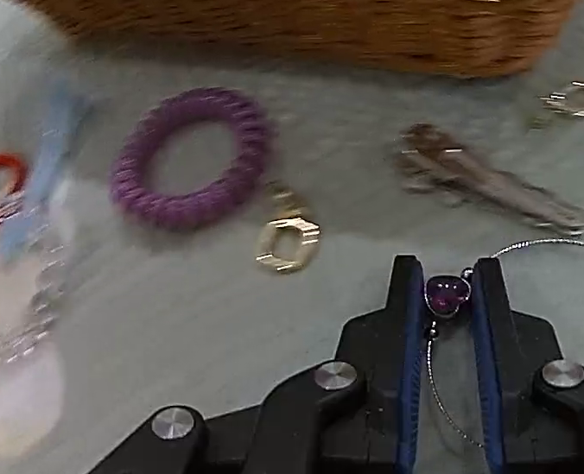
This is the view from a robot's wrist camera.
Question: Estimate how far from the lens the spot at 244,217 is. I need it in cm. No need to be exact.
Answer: 16 cm

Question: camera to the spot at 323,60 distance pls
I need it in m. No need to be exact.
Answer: 0.19 m

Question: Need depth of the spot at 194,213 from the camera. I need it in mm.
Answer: 157 mm

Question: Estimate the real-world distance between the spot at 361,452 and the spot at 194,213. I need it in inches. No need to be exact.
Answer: 4 in

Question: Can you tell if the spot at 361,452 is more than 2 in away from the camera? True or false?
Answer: true

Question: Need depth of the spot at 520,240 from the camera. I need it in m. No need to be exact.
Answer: 0.13 m

